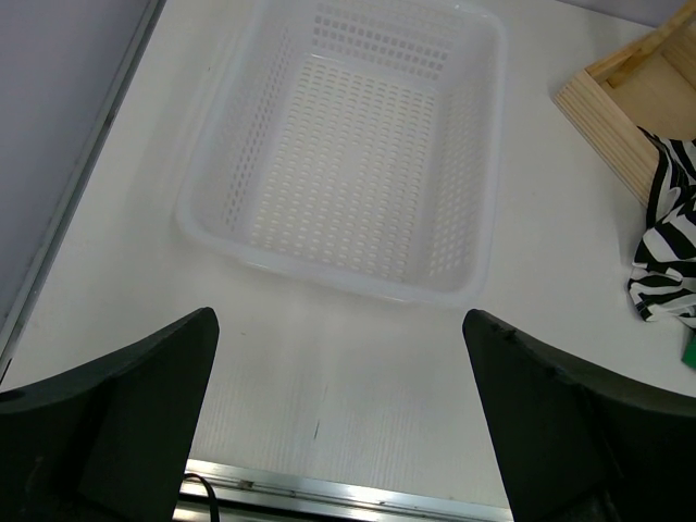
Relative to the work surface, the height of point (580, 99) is 1.2 inches.
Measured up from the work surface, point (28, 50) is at 3.2 inches.
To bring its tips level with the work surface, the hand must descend 11.0 inches.
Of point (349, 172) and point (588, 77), point (349, 172) is lower.
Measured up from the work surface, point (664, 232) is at 2.3 inches.
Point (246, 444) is 0.0 inches above the work surface.
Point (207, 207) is 2.9 inches above the work surface.
